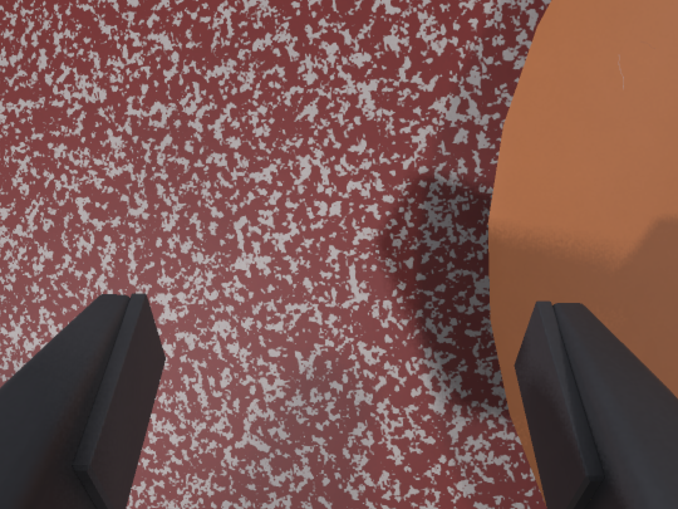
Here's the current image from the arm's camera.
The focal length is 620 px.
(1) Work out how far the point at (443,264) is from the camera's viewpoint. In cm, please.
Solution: 14.8
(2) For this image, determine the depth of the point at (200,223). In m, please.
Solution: 0.164
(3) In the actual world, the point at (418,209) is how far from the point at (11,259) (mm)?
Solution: 121
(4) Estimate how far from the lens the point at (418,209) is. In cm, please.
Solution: 14.8
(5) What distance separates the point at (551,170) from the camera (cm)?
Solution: 12.6
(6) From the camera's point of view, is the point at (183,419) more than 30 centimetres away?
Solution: no
